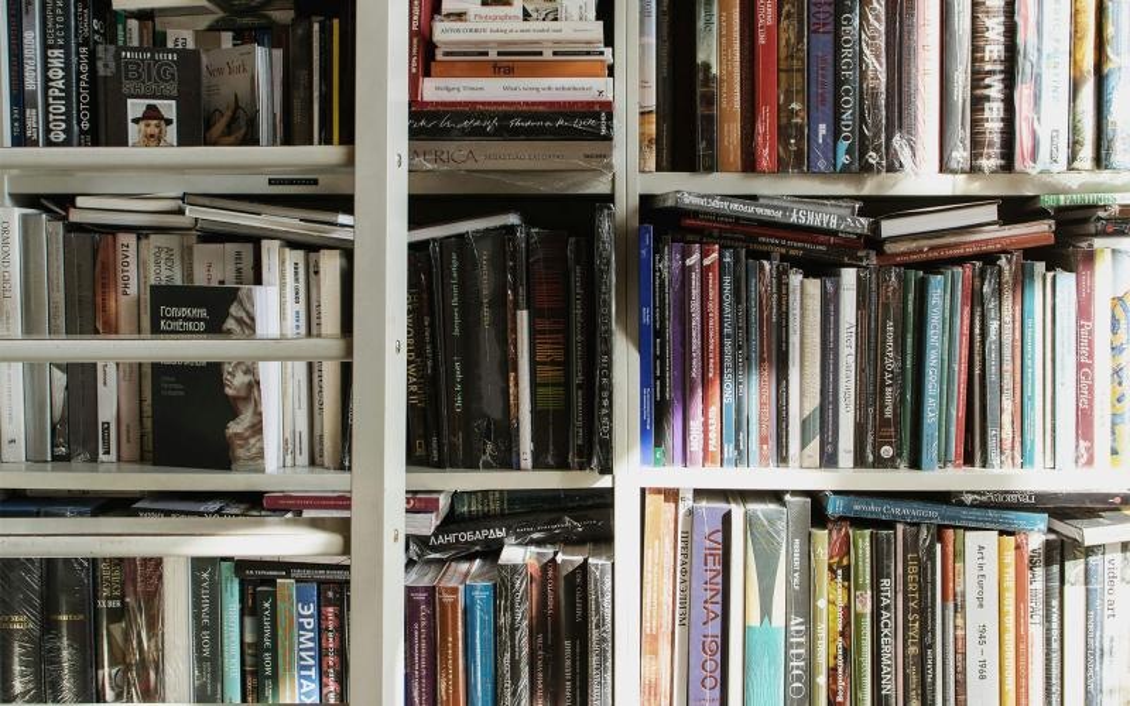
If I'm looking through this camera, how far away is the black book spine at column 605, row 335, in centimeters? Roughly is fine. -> 152 cm
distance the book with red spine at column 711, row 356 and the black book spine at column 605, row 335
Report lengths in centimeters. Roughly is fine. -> 14 cm
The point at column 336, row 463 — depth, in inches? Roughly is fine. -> 62 in
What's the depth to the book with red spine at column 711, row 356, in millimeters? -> 1558 mm
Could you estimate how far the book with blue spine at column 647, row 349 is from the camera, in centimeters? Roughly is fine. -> 156 cm
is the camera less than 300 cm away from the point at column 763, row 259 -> yes
